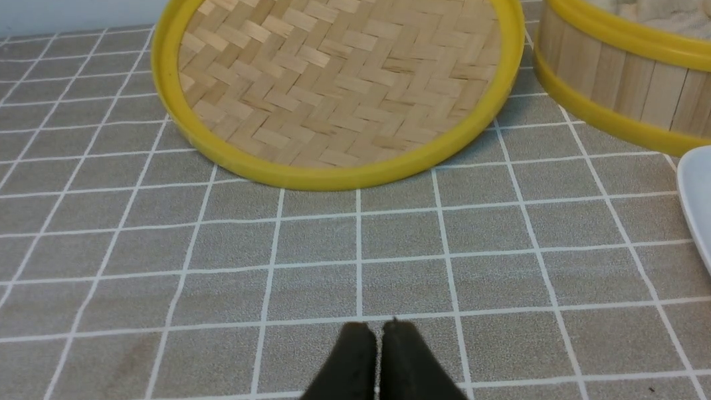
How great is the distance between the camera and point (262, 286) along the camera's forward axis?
315 millimetres

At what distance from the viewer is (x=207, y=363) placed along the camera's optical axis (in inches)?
11.05

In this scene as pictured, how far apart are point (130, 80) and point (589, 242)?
0.386m

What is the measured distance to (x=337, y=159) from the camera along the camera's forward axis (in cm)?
38.4

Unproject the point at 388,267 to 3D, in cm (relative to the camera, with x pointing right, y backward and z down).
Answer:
(1.8, -31.7, 3.6)

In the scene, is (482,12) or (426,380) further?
(482,12)

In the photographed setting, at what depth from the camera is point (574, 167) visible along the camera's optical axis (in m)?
0.369

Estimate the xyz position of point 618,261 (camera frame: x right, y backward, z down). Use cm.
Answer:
(13.6, -30.7, 3.2)

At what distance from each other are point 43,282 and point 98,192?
0.256 ft

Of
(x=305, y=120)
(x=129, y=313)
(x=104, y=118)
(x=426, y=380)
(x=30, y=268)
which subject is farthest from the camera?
(x=104, y=118)

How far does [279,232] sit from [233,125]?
101mm

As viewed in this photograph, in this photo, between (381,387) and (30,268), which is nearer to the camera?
(381,387)

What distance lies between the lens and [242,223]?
13.98 inches

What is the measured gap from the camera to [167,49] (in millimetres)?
401

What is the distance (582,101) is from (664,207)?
0.096 m

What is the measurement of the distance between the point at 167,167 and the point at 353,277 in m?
0.168

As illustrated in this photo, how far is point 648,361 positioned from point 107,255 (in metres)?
0.284

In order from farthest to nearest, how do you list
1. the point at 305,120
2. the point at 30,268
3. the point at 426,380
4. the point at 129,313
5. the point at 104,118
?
the point at 104,118, the point at 305,120, the point at 30,268, the point at 129,313, the point at 426,380

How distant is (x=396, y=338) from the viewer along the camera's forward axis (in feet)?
0.343

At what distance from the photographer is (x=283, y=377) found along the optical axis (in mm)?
271

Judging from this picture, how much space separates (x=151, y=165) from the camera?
409 mm

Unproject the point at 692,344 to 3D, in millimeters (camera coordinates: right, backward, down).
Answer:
(151, -266, 65)
